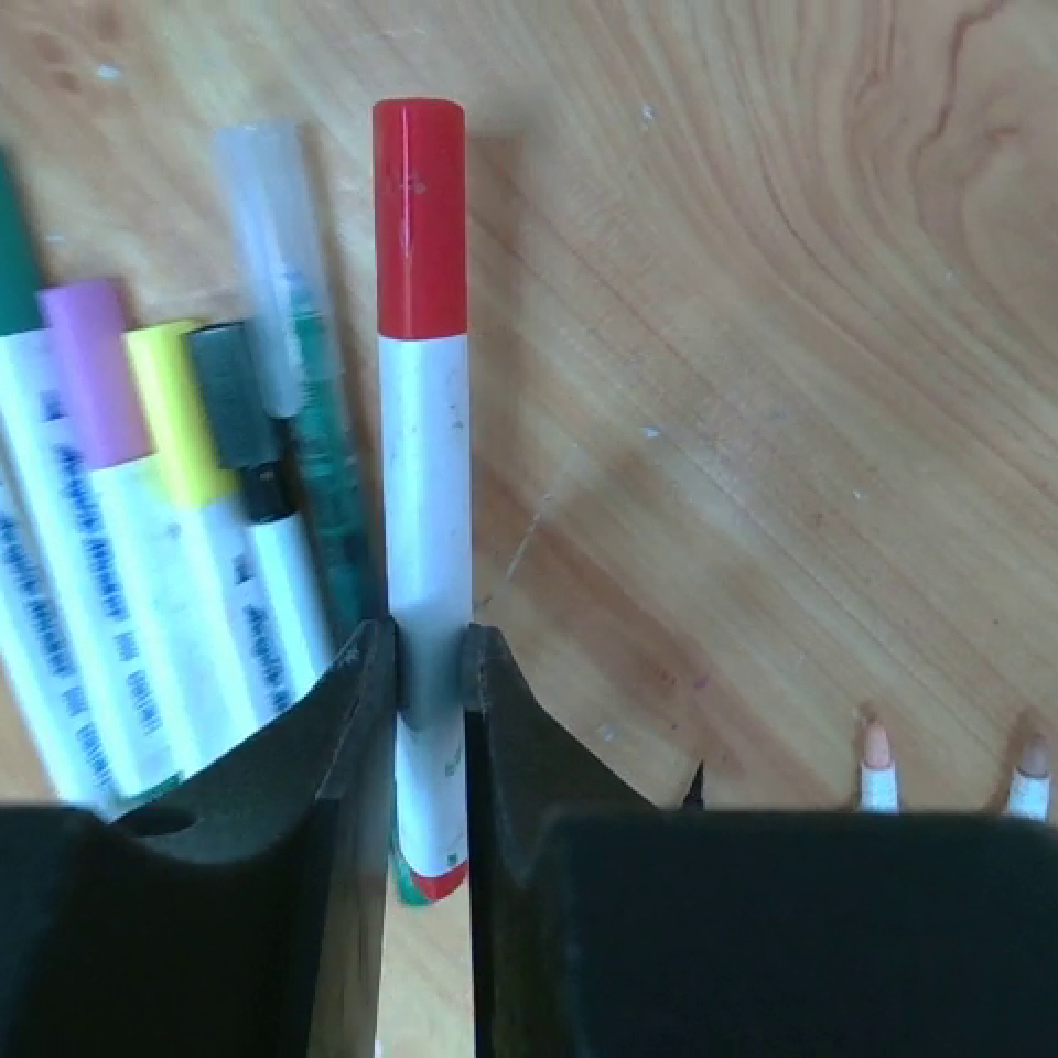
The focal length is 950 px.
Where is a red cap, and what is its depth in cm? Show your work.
Location: (422, 217)
Opposite edges: (419, 98), (419, 338)
Size in the image = 338 − 98 = 240 px
Physical size ≈ 3.0 cm
Depth = focal length × physical size / size in the image = 950 × 3.0 / 240 = 11.9 cm
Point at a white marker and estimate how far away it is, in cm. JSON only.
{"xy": [424, 488], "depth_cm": 13.3}
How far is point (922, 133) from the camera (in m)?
0.138
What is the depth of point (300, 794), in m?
0.083
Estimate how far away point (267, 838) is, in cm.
6.8
